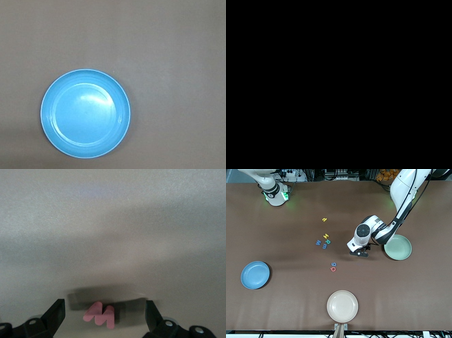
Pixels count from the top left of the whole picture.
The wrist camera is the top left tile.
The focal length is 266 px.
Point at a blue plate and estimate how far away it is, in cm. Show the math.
Pixel: (85, 113)
Edge pixels: (40, 113), (130, 113)
Apparent span = 130 - 40 = 90 px
Real span ≈ 19.8 cm
Depth = focal length * real span / apparent span = 266 * 19.8 / 90 = 58.5 cm
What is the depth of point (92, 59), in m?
0.608
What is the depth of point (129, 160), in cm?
60.6
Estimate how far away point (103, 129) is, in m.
0.600
